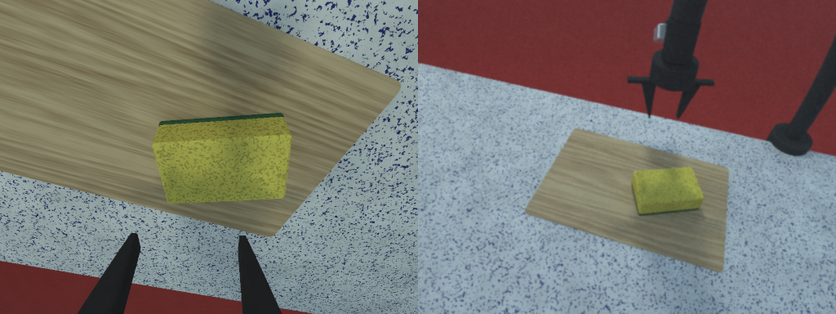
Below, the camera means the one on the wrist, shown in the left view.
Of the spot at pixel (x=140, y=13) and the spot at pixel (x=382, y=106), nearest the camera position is the spot at pixel (x=140, y=13).
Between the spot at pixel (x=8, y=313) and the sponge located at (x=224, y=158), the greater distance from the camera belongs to the spot at pixel (x=8, y=313).
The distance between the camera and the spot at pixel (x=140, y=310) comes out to 195.3 cm.
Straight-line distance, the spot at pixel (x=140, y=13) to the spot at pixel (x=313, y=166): 21.1 cm.
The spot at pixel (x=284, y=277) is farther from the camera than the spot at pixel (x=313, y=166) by 14.5 cm.
